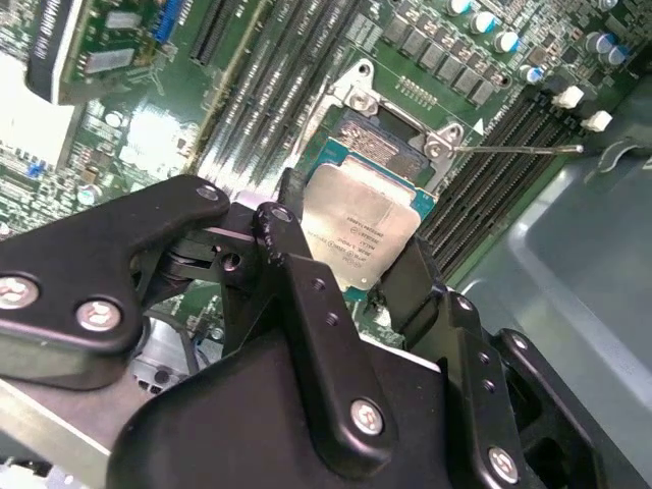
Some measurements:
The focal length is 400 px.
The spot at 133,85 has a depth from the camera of 7.6 inches.
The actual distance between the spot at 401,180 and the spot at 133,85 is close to 5.6 inches.
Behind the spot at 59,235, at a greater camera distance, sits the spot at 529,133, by 5.4 inches.
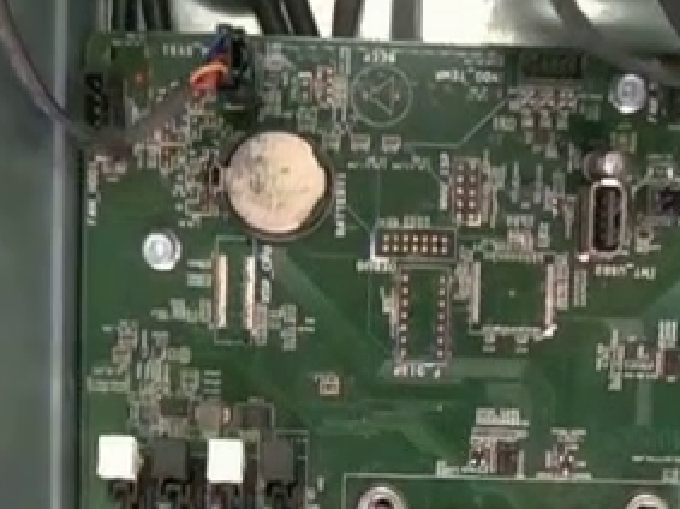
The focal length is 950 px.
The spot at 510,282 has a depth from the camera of 7.7 inches.
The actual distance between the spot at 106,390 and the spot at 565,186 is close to 4.1 inches.
